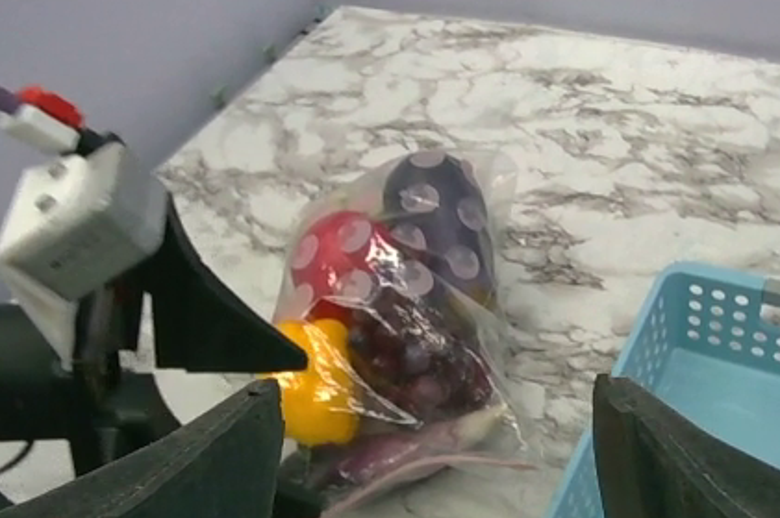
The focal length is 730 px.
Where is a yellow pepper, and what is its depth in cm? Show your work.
Location: (321, 417)
Opposite edges: (303, 322), (315, 445)
Size in pixels = √((315 - 303)² + (445 - 322)²) = 124 px
True size ≈ 7.8 cm
Distance from the camera = focal length × true size / size in pixels = 730 × 7.8 / 124 = 45.9 cm
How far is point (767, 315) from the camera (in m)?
0.483
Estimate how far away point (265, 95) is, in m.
0.889
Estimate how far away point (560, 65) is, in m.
0.796
